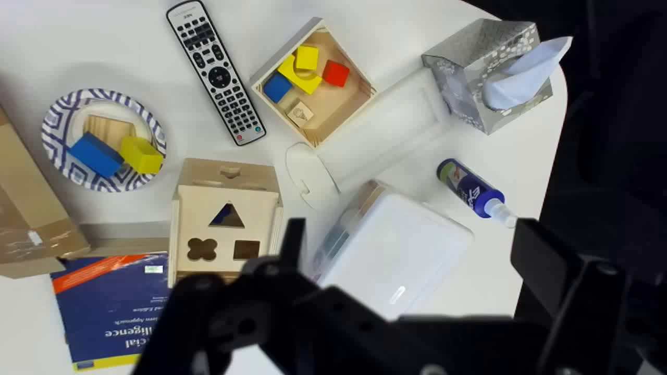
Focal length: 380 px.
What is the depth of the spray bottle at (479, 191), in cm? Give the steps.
Physical size ≈ 4.8 cm
Endpoints: (469, 206), (486, 182)
Apparent size = √((486 − 469)² + (206 − 182)²) = 29 px
Distance from the camera = focal length × physical size ÷ apparent size = 380 × 4.8 ÷ 29 = 62.9 cm
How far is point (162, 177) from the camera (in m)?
0.60
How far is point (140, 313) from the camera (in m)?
0.65
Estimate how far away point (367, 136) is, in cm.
65.6
